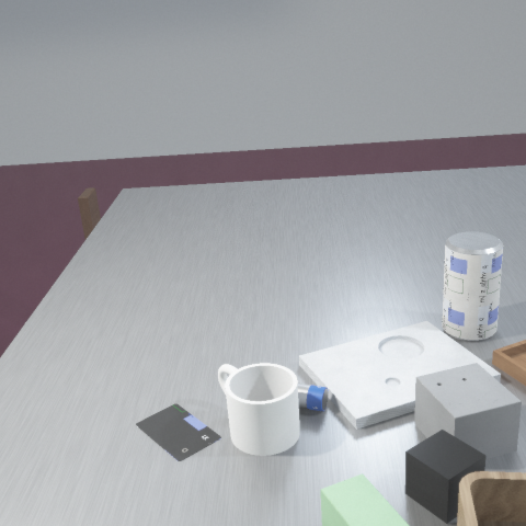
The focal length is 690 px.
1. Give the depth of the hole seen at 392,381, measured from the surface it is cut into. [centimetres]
0.3
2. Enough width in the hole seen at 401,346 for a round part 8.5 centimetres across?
No.
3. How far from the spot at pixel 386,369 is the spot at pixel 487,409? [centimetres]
16.4
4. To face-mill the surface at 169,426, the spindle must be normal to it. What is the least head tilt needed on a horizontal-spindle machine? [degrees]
90
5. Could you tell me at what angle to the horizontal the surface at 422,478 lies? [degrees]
90
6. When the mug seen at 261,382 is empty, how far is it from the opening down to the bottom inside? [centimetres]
5.6
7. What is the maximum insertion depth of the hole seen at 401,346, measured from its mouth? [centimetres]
0.5
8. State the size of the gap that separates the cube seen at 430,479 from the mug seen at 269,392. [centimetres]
12.3
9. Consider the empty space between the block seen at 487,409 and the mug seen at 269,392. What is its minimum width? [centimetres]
11.8
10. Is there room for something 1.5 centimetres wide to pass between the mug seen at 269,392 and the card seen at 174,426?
No.
